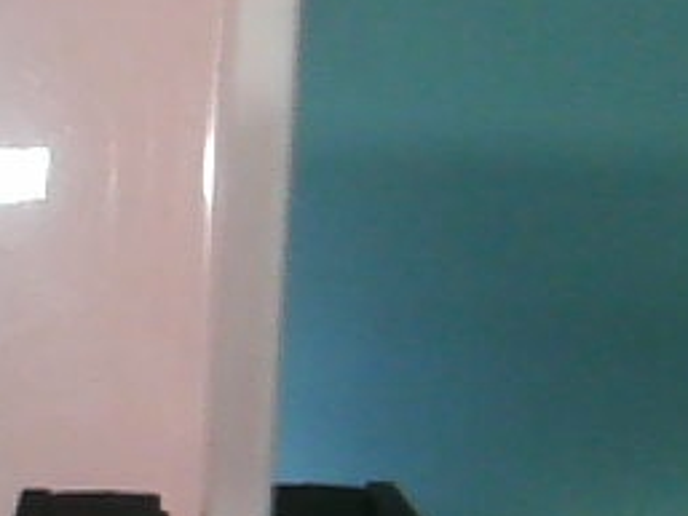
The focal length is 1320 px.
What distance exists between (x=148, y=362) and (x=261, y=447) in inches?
3.40

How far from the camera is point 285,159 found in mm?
106

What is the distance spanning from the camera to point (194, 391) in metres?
0.182

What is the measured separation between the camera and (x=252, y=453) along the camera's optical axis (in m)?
0.097

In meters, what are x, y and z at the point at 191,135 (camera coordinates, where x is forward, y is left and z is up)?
(0.183, 0.021, 0.017)

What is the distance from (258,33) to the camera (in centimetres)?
11.5

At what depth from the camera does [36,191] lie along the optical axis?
0.187 m

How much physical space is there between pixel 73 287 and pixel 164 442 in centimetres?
2.5

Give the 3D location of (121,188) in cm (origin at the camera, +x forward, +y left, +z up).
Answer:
(18.5, 3.1, 1.0)

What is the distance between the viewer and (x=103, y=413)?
182mm

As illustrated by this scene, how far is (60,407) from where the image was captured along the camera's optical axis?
0.183 m

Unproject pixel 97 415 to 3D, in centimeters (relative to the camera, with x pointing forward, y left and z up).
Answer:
(18.2, 3.4, -2.2)

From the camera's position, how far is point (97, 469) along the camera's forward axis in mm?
180

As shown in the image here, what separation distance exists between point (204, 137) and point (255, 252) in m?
0.069

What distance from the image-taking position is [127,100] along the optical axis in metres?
0.186
